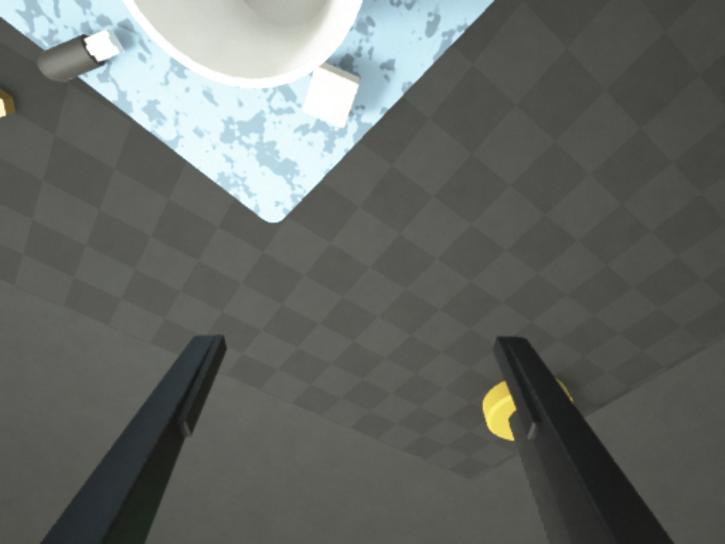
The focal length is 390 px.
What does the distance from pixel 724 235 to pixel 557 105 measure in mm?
185

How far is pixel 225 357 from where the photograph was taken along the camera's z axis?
383 mm

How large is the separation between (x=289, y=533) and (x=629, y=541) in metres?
2.798

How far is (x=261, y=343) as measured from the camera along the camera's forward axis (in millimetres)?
372

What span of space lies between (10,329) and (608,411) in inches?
92.55

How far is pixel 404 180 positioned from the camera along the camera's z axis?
0.910 ft

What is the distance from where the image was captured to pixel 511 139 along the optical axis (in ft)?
0.855

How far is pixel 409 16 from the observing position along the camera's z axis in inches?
8.67

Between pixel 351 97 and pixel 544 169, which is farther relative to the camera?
pixel 544 169

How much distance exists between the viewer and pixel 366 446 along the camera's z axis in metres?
1.806

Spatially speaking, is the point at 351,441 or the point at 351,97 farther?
the point at 351,441

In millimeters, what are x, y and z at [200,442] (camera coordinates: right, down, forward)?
(-750, 789, 1788)

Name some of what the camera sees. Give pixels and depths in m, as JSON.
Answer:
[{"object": "plug", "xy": [78, 55], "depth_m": 0.219}, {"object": "block", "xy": [332, 94], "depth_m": 0.220}]

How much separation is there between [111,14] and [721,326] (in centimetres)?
53.3

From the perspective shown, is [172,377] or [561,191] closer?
[172,377]

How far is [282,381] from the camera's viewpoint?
15.91 inches

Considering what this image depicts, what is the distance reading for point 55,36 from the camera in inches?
8.90

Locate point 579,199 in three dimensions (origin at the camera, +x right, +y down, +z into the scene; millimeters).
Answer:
(160, -54, 285)
